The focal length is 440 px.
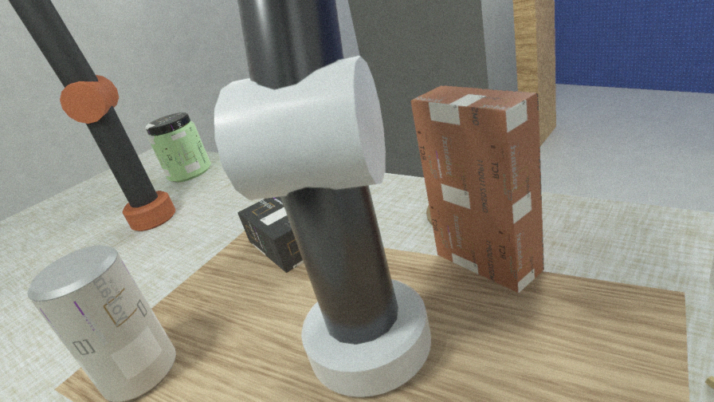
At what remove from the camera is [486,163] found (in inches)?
13.40

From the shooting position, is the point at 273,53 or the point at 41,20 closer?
the point at 273,53

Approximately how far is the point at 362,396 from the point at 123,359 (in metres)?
0.194

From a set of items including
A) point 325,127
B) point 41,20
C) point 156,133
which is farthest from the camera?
point 156,133

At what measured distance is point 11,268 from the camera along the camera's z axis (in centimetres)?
65.8

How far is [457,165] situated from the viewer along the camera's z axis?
0.367 meters

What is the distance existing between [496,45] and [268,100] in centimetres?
155.2

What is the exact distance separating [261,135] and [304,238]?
77 mm

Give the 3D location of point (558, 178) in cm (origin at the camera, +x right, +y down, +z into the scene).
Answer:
(100.5, -11.3, 221.1)

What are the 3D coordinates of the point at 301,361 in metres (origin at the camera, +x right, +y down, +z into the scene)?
(-0.046, 0.134, 0.370)

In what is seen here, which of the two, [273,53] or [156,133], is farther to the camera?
[156,133]

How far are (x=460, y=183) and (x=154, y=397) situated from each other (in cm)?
31.5

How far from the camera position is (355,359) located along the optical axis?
0.314 meters

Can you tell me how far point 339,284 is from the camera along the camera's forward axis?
299mm

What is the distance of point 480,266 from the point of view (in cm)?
40.6

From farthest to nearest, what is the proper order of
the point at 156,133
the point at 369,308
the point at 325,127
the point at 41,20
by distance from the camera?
the point at 156,133
the point at 41,20
the point at 369,308
the point at 325,127

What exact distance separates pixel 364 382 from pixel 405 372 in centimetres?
3.1

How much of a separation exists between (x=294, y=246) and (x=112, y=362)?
0.198 metres

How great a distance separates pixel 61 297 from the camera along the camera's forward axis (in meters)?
0.319

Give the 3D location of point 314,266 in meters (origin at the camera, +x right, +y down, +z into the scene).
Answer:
(-0.029, 0.044, 0.298)

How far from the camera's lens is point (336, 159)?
0.242 m

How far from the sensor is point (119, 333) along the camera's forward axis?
34.8cm
